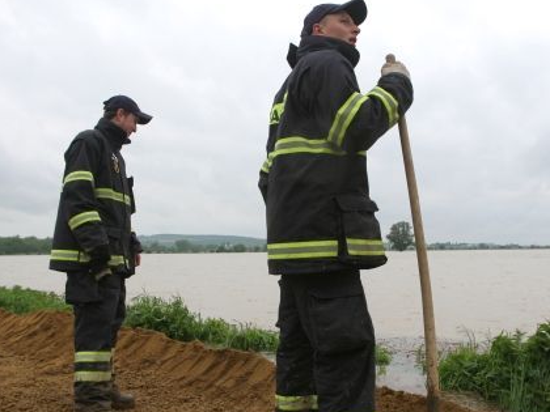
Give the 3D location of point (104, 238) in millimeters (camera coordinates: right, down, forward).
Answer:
(-1290, 249, 4444)

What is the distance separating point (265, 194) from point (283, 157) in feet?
2.10

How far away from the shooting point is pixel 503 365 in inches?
205

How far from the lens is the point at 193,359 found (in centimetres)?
635

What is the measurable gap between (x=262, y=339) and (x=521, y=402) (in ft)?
12.8

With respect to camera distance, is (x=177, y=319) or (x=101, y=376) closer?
(x=101, y=376)

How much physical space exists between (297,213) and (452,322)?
10344mm

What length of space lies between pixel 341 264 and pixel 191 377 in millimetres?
3722

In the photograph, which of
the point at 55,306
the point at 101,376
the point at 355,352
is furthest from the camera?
the point at 55,306

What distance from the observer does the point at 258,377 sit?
18.0 ft

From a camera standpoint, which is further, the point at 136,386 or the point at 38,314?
the point at 38,314

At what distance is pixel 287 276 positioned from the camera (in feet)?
10.0

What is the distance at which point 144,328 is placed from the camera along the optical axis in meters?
7.87

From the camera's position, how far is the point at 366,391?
273 centimetres

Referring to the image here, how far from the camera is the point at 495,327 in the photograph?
11165 millimetres

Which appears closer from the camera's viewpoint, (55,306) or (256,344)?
(256,344)

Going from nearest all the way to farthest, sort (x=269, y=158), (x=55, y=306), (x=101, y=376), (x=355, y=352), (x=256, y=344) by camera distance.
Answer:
1. (x=355, y=352)
2. (x=269, y=158)
3. (x=101, y=376)
4. (x=256, y=344)
5. (x=55, y=306)

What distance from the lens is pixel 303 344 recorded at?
10.4ft

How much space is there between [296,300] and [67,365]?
4.70m

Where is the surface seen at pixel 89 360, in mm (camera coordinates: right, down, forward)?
(-1436, 1200, 4535)

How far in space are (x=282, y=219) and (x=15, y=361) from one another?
18.6 feet

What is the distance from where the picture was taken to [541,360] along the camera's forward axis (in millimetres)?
4754

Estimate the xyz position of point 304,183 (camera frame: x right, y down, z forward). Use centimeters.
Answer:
(14, -11, 280)
